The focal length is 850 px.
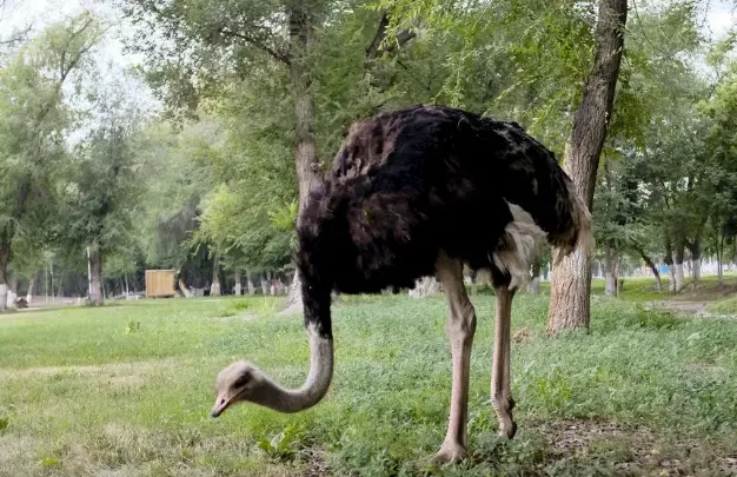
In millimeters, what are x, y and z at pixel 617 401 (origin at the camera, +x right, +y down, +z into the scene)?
(1613, 1053, 5496)

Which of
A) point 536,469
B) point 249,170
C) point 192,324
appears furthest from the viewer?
point 249,170

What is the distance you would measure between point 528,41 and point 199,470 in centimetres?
696

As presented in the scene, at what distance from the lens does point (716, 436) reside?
4703mm

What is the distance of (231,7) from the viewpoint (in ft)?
57.0

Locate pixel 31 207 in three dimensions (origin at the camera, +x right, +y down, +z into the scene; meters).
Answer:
(-13.69, -1.24, 34.44)

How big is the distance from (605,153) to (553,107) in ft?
3.78

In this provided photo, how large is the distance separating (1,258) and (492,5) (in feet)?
98.3

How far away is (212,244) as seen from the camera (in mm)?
44031

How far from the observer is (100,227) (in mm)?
35781

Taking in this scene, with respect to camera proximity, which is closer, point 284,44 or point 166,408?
point 166,408

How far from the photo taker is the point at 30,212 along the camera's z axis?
34.5 meters

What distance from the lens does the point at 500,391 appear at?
15.0 feet

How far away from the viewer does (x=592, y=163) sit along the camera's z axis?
388 inches

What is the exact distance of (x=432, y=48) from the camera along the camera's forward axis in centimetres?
2322

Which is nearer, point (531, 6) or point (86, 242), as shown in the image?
point (531, 6)

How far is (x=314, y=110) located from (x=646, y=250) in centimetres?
1833

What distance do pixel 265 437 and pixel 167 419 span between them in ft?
3.10

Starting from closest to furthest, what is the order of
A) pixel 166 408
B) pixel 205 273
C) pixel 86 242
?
pixel 166 408 → pixel 86 242 → pixel 205 273

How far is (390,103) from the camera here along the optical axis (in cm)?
2156

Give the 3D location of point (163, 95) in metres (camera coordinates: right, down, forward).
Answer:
(-4.88, -3.38, 20.14)

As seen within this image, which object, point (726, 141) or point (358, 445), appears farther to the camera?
point (726, 141)

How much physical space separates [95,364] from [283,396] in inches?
270
